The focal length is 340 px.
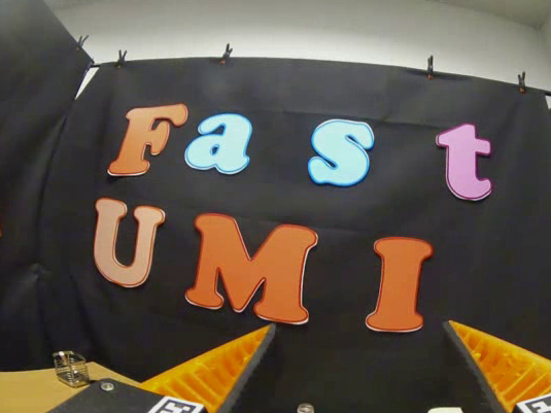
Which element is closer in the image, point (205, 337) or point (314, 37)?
point (205, 337)

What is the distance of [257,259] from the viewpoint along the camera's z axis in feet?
2.42

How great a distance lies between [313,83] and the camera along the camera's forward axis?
84.7cm

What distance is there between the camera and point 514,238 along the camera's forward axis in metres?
0.62

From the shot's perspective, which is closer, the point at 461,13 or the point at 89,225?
the point at 89,225

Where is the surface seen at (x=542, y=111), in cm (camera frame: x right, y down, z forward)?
(74.8, -30.5, 67.6)

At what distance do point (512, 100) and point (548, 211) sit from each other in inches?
15.08

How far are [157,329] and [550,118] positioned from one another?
1.28 m

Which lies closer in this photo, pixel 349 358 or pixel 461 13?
pixel 349 358

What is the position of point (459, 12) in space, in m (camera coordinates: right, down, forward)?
(1.241, -1.602, 1.711)

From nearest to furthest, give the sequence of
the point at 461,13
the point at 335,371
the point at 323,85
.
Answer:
the point at 335,371 → the point at 323,85 → the point at 461,13

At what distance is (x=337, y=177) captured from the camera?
745mm

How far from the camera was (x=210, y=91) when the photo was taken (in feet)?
3.07

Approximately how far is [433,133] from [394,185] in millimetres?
192

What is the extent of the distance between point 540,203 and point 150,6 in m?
2.83

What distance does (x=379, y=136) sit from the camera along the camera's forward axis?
2.473ft

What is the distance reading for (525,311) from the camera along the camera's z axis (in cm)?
57.5

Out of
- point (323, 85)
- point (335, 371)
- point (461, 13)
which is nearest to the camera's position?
point (335, 371)

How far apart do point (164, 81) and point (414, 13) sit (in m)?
1.83

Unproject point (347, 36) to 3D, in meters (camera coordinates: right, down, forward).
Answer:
(0.400, -1.215, 1.789)

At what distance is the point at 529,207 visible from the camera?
0.63 metres

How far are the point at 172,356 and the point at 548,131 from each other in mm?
1237

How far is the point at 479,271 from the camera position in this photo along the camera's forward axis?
2.054ft
